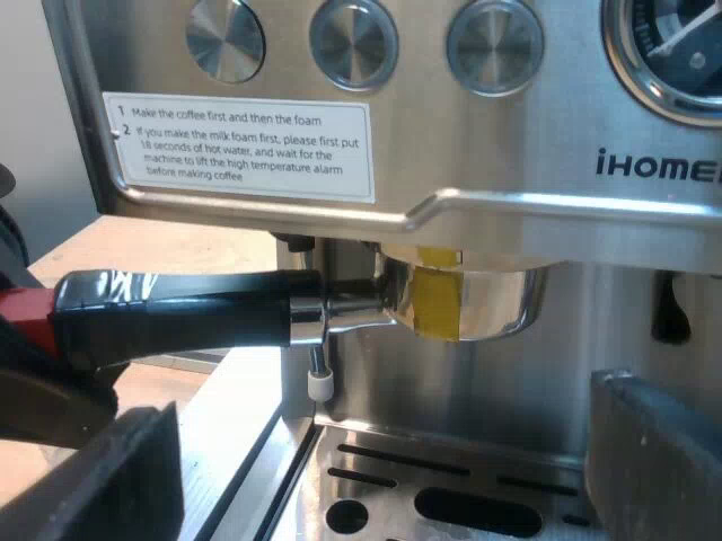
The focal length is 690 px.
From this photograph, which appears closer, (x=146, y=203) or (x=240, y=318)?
(x=146, y=203)

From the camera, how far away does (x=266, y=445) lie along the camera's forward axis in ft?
1.18

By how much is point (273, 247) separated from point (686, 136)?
1.785ft

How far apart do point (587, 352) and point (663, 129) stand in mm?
176

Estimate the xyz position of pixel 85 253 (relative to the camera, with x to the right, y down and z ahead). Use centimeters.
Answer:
(-27.4, -2.9, 66.6)

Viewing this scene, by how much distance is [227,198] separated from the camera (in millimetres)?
180

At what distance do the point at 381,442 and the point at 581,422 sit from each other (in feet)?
0.32

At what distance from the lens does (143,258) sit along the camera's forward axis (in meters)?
0.65

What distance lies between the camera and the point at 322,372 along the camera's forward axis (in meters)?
0.34

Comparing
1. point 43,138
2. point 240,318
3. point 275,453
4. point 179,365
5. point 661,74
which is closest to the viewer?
point 661,74

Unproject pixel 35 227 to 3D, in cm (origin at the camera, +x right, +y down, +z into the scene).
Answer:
(-57.6, -9.7, 119.3)

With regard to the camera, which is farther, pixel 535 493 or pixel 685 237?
pixel 535 493

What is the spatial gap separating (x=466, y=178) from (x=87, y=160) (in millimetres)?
102

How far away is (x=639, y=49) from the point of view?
0.14 metres

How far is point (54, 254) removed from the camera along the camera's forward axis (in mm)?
666

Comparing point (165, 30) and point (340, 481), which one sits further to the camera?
point (340, 481)

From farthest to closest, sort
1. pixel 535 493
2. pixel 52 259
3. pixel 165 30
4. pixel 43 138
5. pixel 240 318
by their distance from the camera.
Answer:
pixel 43 138 > pixel 52 259 > pixel 535 493 > pixel 240 318 > pixel 165 30

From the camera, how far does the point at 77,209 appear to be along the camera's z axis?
1165mm

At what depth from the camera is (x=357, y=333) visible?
1.088 feet

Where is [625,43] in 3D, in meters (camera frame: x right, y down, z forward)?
(0.050, -0.048, 0.137)

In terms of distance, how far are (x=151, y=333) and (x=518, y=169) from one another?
0.422 ft

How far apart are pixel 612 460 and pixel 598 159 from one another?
7.1 cm

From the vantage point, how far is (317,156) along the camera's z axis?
0.17 meters
